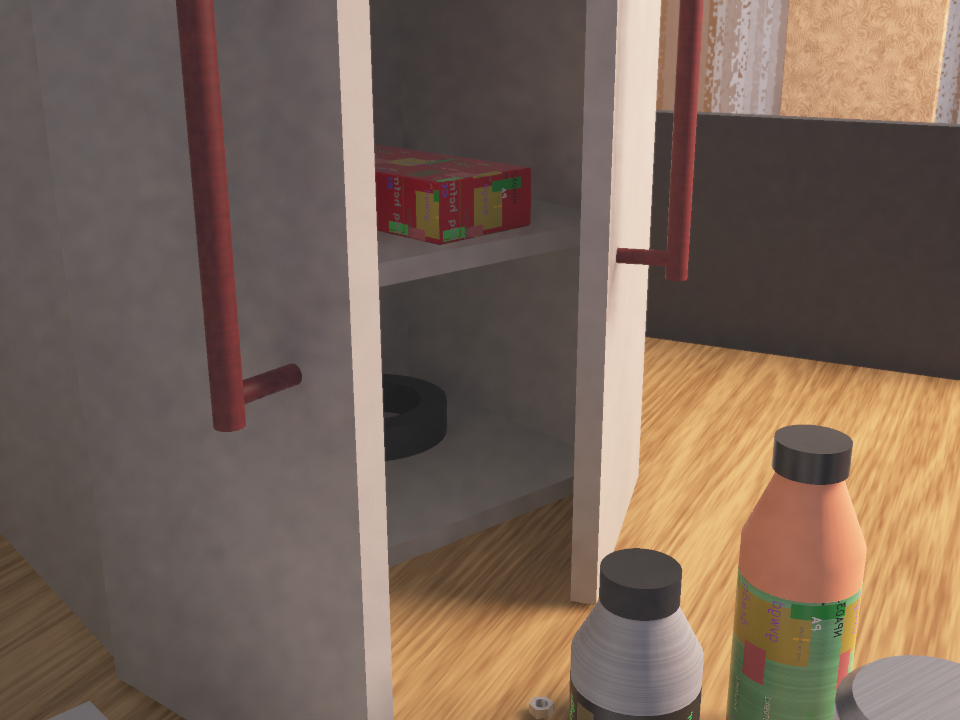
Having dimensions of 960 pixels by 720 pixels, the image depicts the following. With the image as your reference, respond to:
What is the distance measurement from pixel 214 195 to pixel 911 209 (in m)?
0.719

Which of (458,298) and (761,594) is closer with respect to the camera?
(761,594)

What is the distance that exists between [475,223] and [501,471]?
0.595ft

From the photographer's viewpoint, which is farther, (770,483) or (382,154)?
(382,154)

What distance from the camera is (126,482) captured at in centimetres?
47.6

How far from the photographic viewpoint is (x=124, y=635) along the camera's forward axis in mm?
513

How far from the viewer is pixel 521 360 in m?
0.790

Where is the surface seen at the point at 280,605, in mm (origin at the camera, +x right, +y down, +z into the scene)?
(-78, 96, 429)

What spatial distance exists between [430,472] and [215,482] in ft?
0.986

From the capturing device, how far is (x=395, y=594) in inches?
23.80

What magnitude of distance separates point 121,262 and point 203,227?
11.0 cm

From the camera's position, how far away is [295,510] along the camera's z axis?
407mm

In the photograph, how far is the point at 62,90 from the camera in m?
0.430

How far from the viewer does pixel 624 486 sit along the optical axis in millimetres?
669

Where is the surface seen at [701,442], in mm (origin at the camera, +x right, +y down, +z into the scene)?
(162, 60, 804)

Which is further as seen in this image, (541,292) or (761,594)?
(541,292)

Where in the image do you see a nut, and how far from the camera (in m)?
(541, 707), 0.509 m

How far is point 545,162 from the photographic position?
0.728 m
